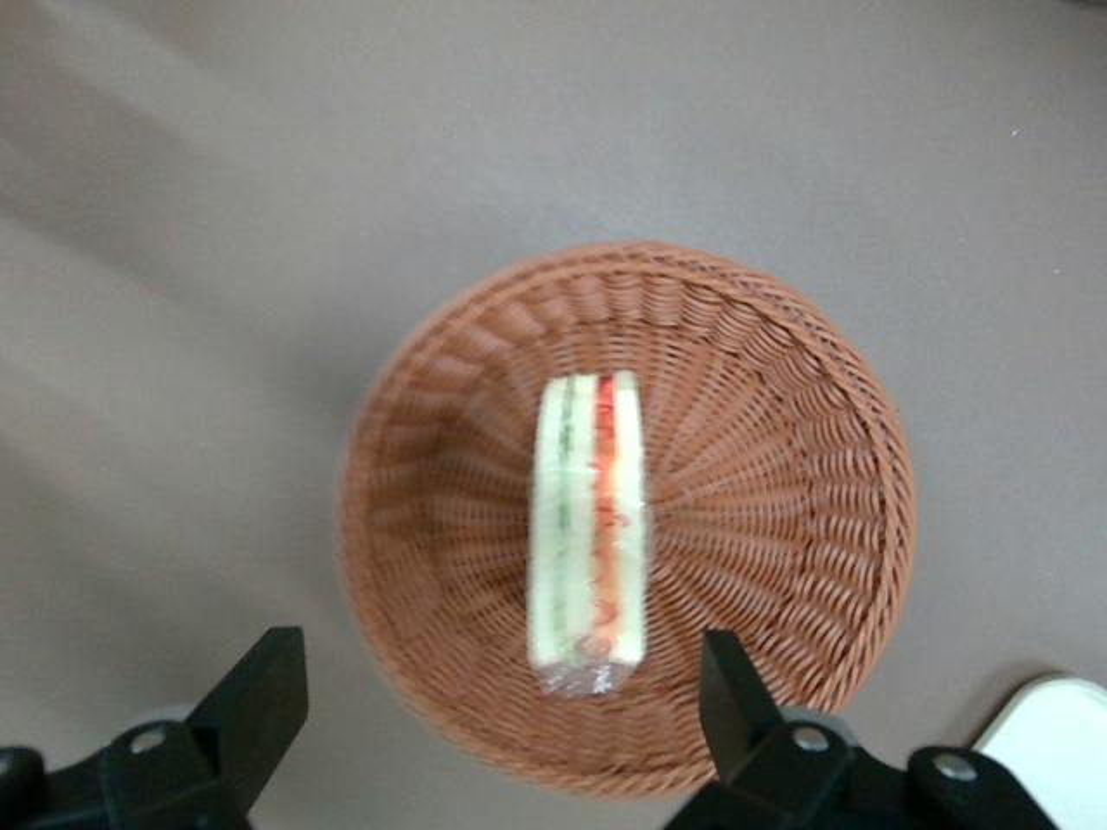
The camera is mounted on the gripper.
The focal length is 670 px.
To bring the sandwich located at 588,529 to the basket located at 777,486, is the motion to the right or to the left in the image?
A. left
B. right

B. right

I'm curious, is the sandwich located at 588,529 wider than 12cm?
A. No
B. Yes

A. No

